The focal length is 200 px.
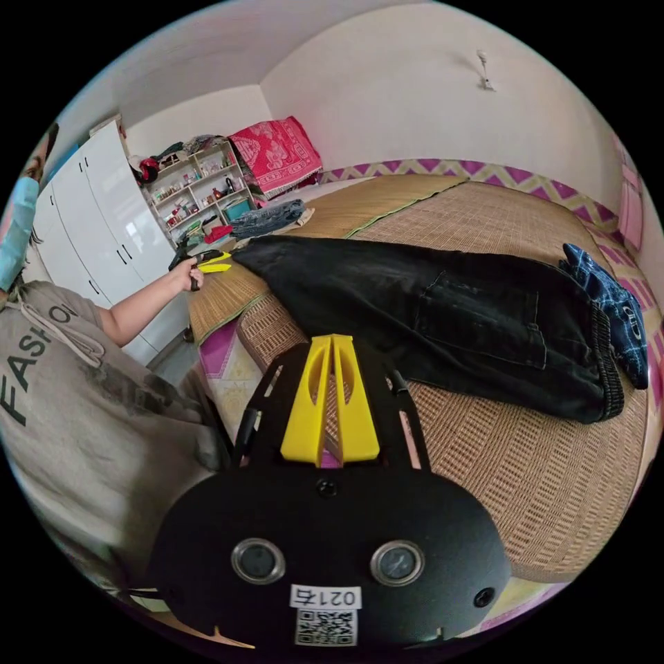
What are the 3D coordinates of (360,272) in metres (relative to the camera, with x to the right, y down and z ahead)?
(0.080, -0.209, 0.573)

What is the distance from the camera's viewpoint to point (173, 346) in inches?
104.68

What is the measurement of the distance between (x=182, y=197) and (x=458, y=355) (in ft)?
12.573

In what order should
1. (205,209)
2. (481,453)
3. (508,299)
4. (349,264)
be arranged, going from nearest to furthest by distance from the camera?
(481,453)
(508,299)
(349,264)
(205,209)

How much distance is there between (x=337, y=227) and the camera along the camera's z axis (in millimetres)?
975

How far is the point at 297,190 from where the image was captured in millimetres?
2608

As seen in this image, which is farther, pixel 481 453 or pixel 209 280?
pixel 209 280

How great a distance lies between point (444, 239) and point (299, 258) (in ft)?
1.989

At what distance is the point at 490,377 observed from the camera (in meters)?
0.292

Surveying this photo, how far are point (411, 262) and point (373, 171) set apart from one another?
100.42 inches

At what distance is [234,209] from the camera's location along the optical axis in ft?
8.417

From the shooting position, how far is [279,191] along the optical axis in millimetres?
2482

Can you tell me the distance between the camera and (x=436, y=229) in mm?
752

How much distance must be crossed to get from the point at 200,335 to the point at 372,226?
36.39 inches

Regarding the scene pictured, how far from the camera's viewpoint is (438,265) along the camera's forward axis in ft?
1.729

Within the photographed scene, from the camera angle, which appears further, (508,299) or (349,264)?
(349,264)

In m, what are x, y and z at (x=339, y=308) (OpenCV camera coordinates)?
(0.014, -0.086, 0.497)

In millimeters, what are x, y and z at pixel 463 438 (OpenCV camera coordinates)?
(225, 168, 272)

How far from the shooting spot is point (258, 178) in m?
2.206

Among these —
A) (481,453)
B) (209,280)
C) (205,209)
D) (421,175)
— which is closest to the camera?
(481,453)

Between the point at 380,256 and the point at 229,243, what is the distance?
1494 mm

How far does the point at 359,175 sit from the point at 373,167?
0.279 meters
